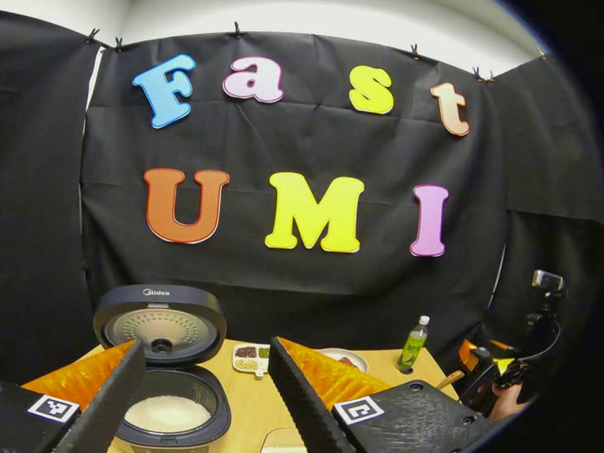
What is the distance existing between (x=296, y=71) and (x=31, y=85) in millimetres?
983

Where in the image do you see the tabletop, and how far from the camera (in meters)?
[236, 428], 0.402 meters

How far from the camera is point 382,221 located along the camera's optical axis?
0.95 metres

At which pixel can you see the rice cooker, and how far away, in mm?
[172,419], 341 mm

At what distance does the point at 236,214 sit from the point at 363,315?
624 millimetres

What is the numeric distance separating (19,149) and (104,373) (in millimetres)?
956

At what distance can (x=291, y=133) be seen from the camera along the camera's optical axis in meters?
0.90

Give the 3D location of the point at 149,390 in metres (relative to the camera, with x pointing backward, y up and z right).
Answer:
(-0.378, -0.379, -0.268)

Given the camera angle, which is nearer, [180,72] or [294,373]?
[294,373]

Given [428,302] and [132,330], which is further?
[428,302]

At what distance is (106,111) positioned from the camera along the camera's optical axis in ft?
2.52

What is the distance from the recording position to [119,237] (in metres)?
0.83

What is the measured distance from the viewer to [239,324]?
0.91 metres

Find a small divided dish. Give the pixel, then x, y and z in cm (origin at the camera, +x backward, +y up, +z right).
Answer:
[251,357], at (-68.9, -43.2, -12.1)

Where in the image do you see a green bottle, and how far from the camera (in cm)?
[413, 343], 67.6 cm

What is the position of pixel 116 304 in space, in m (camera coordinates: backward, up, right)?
(-0.282, -0.123, -0.240)

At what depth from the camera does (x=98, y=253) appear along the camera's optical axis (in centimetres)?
82.6

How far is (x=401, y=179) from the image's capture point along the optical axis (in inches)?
37.08

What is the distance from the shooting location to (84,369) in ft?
0.24

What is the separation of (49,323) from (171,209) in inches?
28.44

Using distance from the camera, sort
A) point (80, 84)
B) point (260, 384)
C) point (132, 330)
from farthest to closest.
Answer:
point (80, 84), point (260, 384), point (132, 330)
